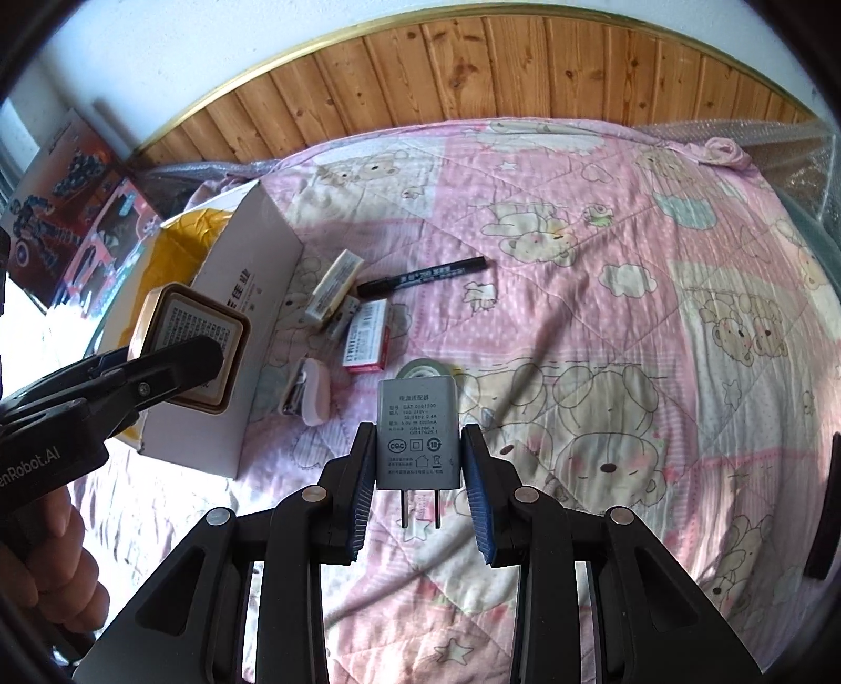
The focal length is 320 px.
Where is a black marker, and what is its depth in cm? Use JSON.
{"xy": [375, 288], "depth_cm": 32.8}
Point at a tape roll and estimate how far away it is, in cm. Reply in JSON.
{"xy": [421, 366], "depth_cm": 27.8}
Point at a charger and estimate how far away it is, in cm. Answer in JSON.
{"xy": [419, 409], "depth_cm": 11.5}
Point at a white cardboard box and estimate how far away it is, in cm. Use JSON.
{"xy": [246, 271], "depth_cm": 29.9}
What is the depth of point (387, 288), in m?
0.327
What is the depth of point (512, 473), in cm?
9.1
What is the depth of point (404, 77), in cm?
38.8
